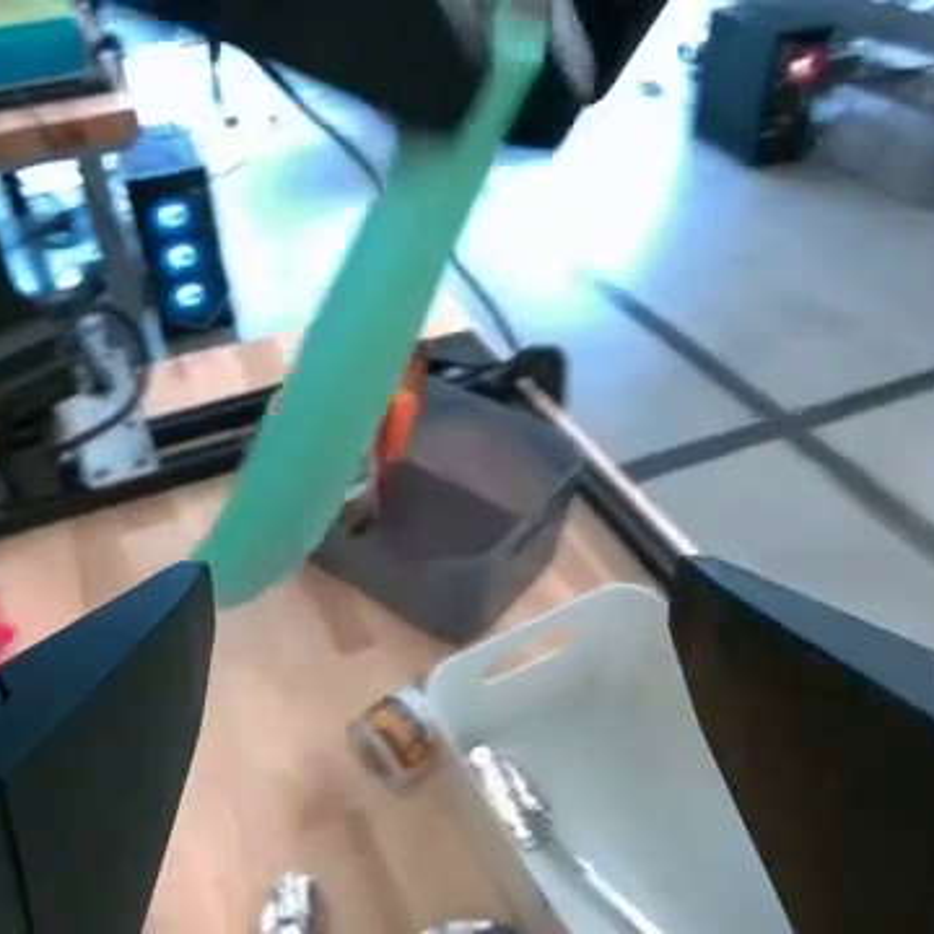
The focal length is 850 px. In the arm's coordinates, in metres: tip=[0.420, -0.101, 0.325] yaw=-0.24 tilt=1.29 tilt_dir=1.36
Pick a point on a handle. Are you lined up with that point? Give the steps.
Handle: pixel (364, 338)
Spot straight below the gripper: below the image
Offset right in the image ≈ -0.010 m
Offset up in the image ≈ 0.025 m
Image right, in the arm's axes = (cos(yaw), sin(yaw)) = (cos(-0.24), sin(-0.24)) = (0.971, -0.238)
Image up, in the arm's axes = (-sin(yaw), cos(yaw)) = (0.238, 0.971)
Move = offset right · image right + offset up · image up = -0.010 · (0.971, -0.238) + 0.025 · (0.238, 0.971) = (-0.004, 0.027) m
Goal = tip + move = (0.420, -0.101) + (-0.004, 0.027) = (0.416, -0.074) m
Length of the move = √((-0.004)² + 0.027²) = 0.027 m
Lined up (within 0.02 m)? 0.027 ≥ 0.02, so no
